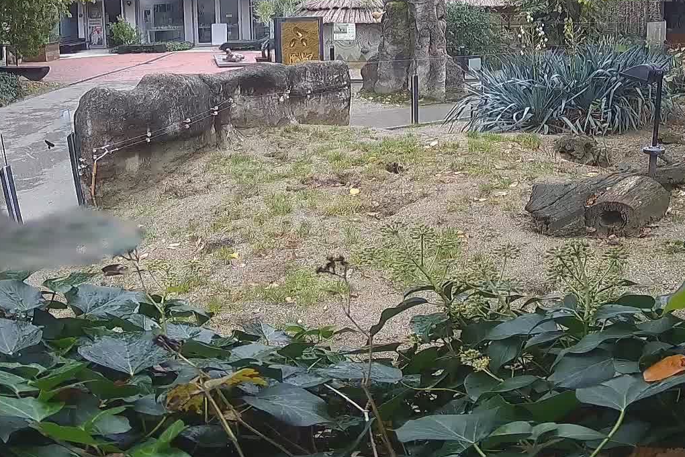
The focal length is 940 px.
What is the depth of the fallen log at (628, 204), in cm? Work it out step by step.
Endpoints: (588, 227), (664, 187)
Physical size ≈ 37.9 cm
Apparent size = √((664 − 588)² + (227 − 187)²) = 86 px
Depth = focal length × physical size ÷ apparent size = 940 × 37.9 ÷ 86 = 414.3 cm
